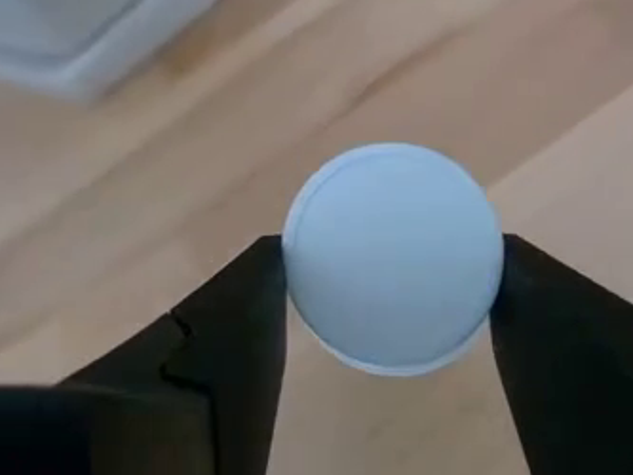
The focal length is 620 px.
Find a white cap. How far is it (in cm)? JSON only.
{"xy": [390, 232], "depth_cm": 9.5}
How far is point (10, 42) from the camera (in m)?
0.189
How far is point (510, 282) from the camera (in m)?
0.088
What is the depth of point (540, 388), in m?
0.079
